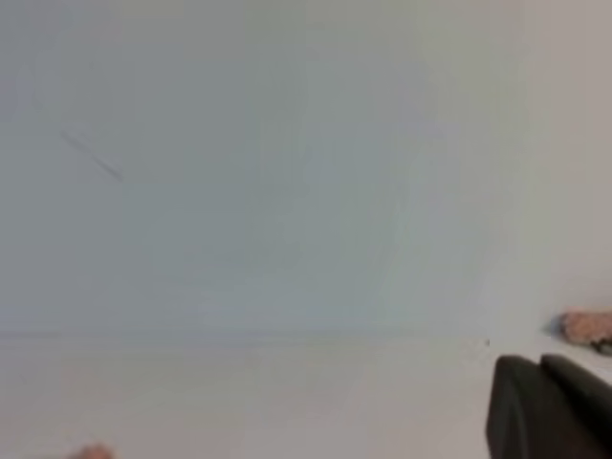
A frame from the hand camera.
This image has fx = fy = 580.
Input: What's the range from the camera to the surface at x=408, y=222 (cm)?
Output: 62.7 cm.
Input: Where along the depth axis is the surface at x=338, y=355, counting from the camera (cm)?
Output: 62.3 cm.
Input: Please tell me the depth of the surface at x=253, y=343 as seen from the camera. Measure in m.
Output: 0.639 m.
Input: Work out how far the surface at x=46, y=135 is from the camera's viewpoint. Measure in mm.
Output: 572 mm.
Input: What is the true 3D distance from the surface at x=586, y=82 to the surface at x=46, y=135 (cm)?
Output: 52.8 cm.
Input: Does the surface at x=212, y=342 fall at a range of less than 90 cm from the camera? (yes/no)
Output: Yes.
